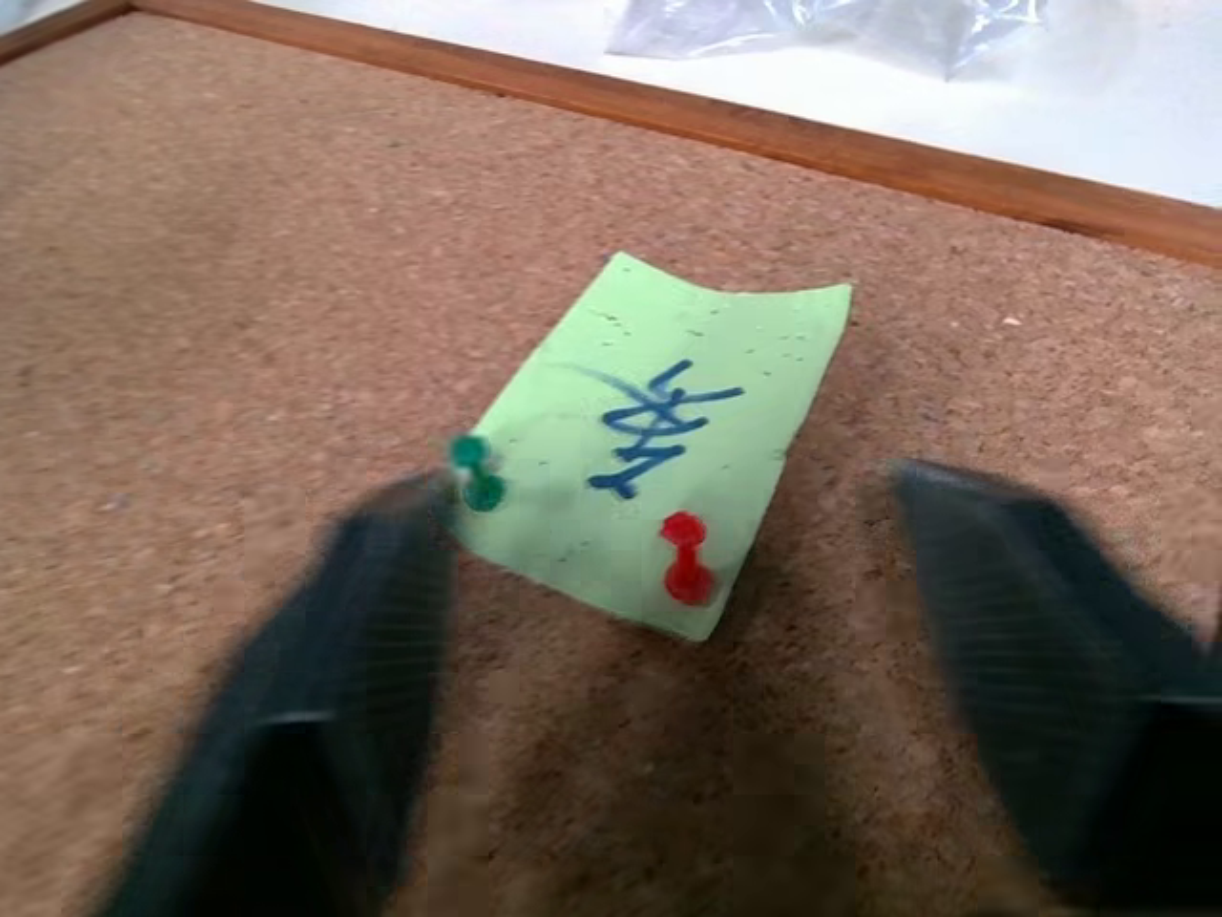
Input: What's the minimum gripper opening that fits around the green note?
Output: My estimate is 4.8cm.
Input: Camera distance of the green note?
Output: Roughly 13.0cm.
